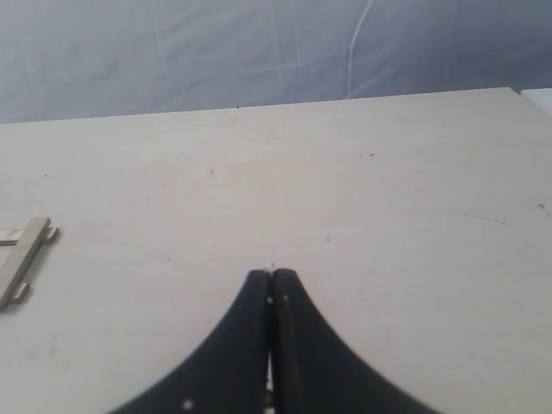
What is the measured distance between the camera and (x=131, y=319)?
13.43 inches

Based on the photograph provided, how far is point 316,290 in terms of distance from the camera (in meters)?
0.35

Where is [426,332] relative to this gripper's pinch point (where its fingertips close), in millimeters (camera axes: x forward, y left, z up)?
(195, -112, -73)

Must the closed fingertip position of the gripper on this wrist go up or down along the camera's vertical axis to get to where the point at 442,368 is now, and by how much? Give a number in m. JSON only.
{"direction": "down", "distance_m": 0.090}

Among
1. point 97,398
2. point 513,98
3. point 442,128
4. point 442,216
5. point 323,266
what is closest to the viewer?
point 97,398

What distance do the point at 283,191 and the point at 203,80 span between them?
41.7cm

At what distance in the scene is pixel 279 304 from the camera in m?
0.10

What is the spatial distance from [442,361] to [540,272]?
0.13m

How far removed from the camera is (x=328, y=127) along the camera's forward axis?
598 millimetres

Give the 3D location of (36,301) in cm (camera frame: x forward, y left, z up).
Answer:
(36.3, 20.1, -9.5)

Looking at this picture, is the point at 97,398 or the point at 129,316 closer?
the point at 97,398

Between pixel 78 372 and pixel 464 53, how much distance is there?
0.77 meters

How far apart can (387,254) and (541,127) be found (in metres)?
0.33

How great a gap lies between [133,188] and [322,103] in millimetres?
321

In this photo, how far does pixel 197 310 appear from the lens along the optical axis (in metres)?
0.34

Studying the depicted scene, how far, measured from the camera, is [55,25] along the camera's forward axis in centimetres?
75.8

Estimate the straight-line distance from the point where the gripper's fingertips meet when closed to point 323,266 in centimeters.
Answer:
26.1

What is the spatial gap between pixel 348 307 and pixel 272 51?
0.56 m

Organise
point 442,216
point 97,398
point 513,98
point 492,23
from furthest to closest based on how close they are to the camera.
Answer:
point 492,23 > point 513,98 > point 442,216 > point 97,398

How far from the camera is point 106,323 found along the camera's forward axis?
1.113ft

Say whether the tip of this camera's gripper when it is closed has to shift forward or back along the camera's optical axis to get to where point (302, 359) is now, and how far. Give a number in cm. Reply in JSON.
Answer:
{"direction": "back", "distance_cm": 4.6}

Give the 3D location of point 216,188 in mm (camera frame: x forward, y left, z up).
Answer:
(488, 68, 1)

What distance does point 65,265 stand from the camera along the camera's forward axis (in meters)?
0.40

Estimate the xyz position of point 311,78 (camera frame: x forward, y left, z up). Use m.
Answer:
(0.802, -0.069, 0.210)

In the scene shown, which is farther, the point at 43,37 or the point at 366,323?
the point at 43,37

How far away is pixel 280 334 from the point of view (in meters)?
0.09
